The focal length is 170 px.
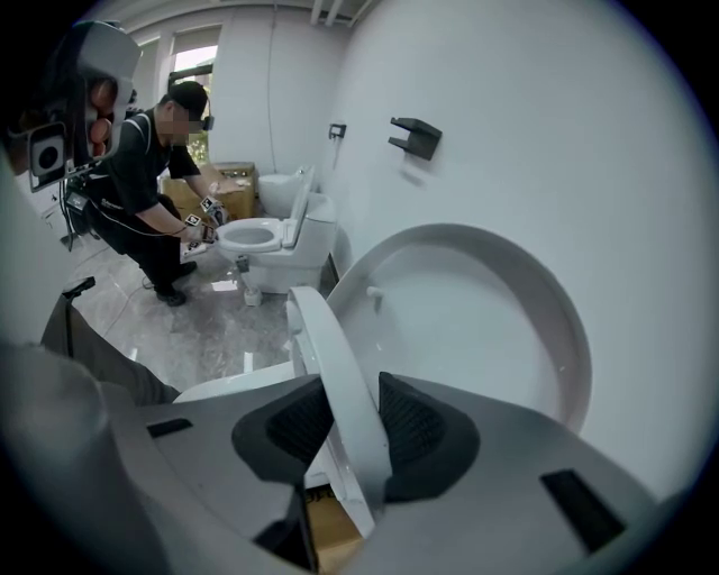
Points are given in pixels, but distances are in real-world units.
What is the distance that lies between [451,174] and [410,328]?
0.434 metres

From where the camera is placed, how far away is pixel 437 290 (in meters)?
0.182

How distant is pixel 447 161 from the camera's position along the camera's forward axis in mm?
369

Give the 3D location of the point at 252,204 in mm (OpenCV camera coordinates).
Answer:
(-1116, -903, 1493)

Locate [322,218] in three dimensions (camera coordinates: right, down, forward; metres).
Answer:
(-0.184, -0.373, 0.820)

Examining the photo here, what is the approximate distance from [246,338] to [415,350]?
1023 mm

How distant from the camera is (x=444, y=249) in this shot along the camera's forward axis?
0.167 m

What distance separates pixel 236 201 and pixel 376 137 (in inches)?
52.25

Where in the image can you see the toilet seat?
(320,347)

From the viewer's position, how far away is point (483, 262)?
0.136 meters

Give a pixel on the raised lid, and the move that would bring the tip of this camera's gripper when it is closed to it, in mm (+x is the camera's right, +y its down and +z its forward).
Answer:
[483, 326], offset (126, -19, 32)

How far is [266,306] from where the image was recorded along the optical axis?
107.1cm

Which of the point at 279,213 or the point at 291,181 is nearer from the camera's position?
the point at 291,181

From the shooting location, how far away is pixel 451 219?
0.397 meters

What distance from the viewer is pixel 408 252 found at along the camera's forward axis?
20.3 centimetres

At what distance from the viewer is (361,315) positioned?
30.5 cm

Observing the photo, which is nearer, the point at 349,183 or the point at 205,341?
the point at 205,341

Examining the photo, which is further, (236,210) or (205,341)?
(236,210)

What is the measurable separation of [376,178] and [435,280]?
74.5 centimetres
